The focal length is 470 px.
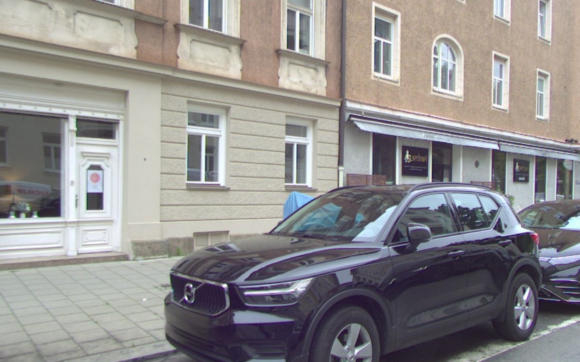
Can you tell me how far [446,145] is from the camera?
56.0 ft

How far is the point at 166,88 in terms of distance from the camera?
9.76 m

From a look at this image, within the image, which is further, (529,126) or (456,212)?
(529,126)

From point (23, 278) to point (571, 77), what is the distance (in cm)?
2453

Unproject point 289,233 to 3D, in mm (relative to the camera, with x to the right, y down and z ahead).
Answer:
(-7, 468, 4349)

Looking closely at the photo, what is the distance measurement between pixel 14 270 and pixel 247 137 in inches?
217

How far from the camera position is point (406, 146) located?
1516cm

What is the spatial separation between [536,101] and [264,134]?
14.8m

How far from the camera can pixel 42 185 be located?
13.2 metres

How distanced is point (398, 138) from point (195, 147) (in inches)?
270

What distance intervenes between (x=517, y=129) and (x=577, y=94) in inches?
241

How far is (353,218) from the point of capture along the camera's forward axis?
5731 millimetres

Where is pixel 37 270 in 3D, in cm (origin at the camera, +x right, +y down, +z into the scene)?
(-422, 144, 770)

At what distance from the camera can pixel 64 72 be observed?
8.45m

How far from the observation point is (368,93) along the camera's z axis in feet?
45.4

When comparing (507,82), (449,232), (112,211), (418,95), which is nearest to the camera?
(449,232)

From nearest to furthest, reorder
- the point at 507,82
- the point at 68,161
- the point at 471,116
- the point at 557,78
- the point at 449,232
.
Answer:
the point at 449,232 < the point at 68,161 < the point at 471,116 < the point at 507,82 < the point at 557,78

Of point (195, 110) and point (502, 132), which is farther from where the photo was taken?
point (502, 132)

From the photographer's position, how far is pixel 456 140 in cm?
1629

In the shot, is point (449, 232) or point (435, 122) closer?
point (449, 232)

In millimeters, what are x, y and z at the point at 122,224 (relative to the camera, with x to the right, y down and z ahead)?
(-3383, 834, 9357)

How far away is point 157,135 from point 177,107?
76 centimetres

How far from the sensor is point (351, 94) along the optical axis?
13403 millimetres
